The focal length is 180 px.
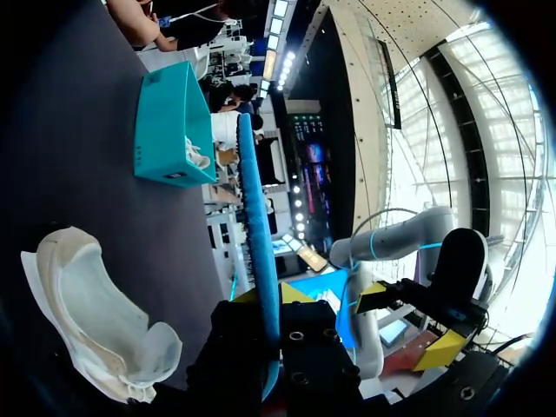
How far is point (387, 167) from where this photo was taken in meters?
5.331

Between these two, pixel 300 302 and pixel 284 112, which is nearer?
pixel 300 302

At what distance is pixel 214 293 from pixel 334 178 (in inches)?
246.46

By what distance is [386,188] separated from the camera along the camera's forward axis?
550.3 cm

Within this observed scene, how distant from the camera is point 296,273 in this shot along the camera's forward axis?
20.643 ft

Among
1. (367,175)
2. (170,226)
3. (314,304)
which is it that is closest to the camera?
(314,304)

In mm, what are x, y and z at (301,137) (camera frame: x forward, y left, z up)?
(6309, -921, 2753)

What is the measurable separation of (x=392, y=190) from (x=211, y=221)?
19.153ft

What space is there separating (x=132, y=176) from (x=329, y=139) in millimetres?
6861

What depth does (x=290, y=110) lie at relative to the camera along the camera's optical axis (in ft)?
20.443

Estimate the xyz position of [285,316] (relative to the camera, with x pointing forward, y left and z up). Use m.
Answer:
(0.076, -0.004, -0.048)

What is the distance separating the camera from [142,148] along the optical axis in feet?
1.032

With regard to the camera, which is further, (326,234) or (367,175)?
(326,234)

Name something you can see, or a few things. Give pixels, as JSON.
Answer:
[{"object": "insole", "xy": [256, 217]}, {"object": "sneaker", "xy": [88, 322]}]

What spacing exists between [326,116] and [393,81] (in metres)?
3.006

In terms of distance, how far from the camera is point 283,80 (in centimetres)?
580.5

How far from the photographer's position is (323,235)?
668.1 centimetres

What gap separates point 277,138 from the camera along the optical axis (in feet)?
20.753
